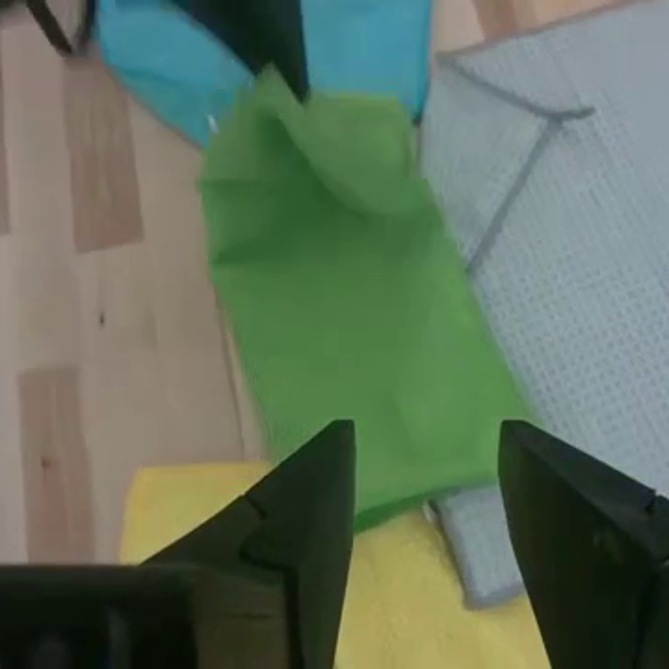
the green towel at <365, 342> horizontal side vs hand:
left
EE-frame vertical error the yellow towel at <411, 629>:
down 200 mm
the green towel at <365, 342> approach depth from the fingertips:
230 mm
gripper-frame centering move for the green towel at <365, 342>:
left 14 mm and down 70 mm
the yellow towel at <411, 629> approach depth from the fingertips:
148 mm
